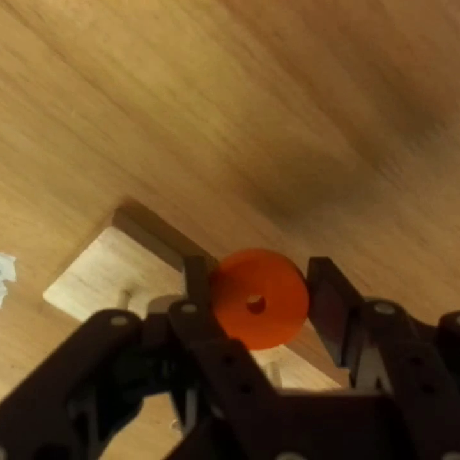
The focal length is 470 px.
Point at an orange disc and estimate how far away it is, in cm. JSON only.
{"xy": [255, 280], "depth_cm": 15.8}
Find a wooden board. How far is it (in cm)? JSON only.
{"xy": [346, 130], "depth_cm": 16.7}
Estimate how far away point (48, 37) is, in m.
0.155
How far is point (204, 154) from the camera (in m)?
0.176
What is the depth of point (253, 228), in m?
0.193
